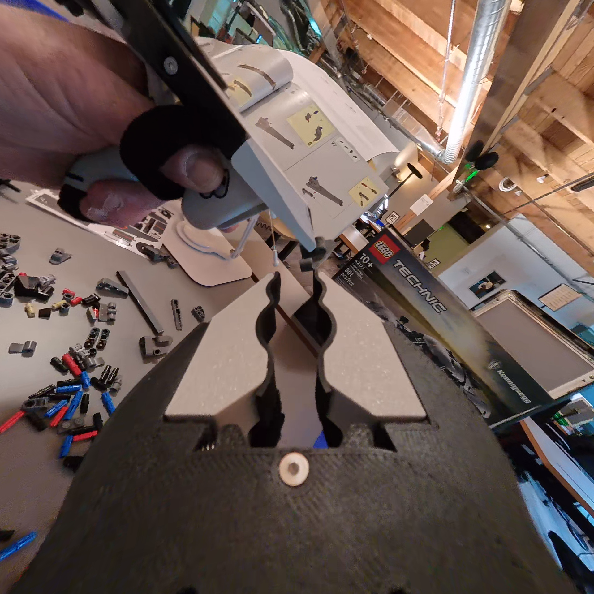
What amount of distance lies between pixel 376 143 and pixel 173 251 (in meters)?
0.436

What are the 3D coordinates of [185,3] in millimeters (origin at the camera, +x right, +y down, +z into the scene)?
(-365, -958, 813)

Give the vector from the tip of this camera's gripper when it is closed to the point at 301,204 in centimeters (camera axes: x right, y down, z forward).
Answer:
(0.2, -3.6, -1.3)

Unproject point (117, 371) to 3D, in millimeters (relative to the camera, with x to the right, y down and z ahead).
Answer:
(-180, 74, 250)

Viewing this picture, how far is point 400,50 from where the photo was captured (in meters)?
4.713

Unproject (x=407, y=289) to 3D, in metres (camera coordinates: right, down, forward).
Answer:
(0.199, -0.014, 0.447)

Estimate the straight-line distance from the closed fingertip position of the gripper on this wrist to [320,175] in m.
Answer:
0.326

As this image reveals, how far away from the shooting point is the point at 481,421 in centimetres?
6.2

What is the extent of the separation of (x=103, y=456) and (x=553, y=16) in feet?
11.703

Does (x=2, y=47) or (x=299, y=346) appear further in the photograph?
(x=299, y=346)

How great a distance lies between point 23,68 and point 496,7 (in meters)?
3.531

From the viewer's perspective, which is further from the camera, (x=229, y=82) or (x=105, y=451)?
(x=229, y=82)

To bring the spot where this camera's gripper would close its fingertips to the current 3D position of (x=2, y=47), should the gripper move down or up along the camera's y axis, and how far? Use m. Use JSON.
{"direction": "up", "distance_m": 0.081}

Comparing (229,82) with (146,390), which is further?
(229,82)

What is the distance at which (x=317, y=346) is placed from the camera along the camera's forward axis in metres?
0.540

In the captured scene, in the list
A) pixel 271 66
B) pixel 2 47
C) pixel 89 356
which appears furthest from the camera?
pixel 271 66

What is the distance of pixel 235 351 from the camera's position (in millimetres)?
81

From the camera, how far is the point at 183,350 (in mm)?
81

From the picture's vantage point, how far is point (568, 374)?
530 mm

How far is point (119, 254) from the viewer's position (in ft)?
1.154

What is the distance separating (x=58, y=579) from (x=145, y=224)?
18.67 inches

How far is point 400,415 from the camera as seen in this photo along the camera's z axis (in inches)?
2.50

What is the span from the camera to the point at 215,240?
0.527 meters

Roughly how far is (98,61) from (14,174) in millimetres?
78

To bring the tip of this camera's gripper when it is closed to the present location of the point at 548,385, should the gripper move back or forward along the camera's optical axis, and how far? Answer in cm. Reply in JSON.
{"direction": "forward", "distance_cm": 38.9}

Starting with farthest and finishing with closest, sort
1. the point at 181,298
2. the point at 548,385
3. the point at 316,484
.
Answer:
the point at 548,385
the point at 181,298
the point at 316,484

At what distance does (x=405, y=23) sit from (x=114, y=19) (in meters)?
6.653
